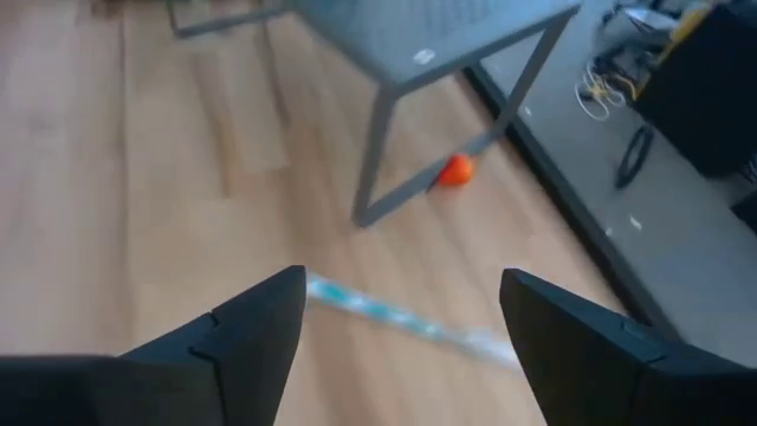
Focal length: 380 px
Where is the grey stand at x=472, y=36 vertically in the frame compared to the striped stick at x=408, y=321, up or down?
Up
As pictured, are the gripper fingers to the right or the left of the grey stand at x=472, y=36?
Left
